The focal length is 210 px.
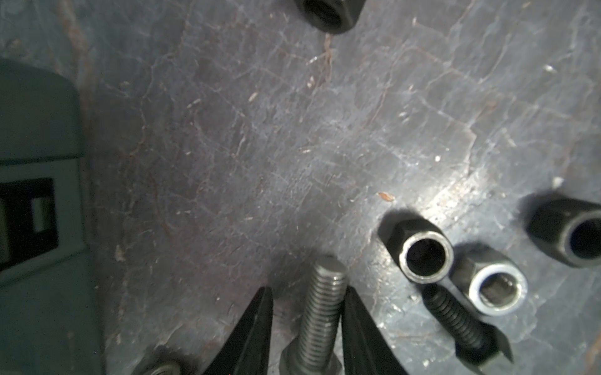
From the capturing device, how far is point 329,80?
0.083m

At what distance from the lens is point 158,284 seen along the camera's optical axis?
10.4 cm

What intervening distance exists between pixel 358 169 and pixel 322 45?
0.157 ft

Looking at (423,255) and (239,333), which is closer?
(239,333)

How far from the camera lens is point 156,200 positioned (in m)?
0.097

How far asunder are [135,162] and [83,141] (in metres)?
0.023

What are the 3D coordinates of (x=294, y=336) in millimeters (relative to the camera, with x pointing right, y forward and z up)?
(-5, 103, -72)

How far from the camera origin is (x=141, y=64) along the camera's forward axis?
0.088 metres

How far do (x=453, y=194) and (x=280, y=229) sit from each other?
0.074m

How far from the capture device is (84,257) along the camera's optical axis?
97 mm

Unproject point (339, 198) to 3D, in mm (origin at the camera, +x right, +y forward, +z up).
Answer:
(15, 90, -7)

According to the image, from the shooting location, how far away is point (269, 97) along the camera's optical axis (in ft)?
0.282

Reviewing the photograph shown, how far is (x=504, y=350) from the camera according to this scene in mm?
78

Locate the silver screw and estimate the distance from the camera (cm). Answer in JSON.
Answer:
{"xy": [320, 312], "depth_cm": 8.1}

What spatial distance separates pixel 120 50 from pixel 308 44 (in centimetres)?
7.9

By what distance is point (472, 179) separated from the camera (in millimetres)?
85

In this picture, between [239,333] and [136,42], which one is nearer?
[239,333]

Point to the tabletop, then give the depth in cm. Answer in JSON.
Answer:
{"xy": [260, 146], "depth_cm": 8.9}
